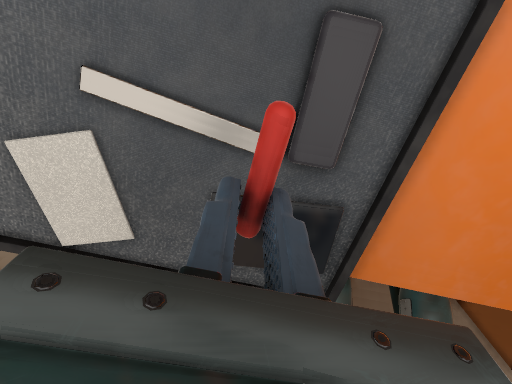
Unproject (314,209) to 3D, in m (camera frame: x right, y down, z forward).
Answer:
(0.078, 0.023, 0.367)

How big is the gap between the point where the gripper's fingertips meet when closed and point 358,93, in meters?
0.210

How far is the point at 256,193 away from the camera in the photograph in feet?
0.447

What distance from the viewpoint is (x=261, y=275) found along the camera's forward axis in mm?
432

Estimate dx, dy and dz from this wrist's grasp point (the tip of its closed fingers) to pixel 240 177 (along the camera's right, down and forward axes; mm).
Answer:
(-18, -22, 202)

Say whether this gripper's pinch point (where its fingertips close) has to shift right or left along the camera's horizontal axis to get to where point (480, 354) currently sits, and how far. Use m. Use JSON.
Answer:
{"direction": "right", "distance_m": 0.056}

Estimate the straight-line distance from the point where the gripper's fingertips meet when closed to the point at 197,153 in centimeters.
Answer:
20.6

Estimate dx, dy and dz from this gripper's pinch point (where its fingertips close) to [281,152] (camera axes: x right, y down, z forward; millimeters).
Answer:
(14, -22, -25)

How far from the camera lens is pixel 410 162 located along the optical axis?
330 mm

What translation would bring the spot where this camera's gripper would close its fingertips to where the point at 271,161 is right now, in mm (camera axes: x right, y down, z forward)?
(10, -17, -25)

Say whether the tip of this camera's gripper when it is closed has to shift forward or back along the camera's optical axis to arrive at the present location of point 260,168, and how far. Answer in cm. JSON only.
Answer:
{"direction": "back", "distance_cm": 2.2}

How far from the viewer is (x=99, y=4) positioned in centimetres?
27.0

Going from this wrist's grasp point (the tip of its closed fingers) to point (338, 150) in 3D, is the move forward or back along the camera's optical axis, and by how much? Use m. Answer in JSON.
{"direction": "forward", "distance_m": 0.169}

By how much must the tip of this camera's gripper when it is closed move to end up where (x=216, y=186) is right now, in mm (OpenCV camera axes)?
(-50, -10, 208)

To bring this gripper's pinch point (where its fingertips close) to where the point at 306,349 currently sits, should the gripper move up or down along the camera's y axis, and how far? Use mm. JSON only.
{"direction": "down", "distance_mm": 28}

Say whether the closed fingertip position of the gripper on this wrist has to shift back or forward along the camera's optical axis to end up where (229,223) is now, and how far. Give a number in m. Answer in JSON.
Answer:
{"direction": "back", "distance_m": 0.044}

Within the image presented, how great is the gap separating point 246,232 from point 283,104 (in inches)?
2.68

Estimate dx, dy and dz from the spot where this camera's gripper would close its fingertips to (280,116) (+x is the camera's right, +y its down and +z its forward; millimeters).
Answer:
(13, -36, -34)
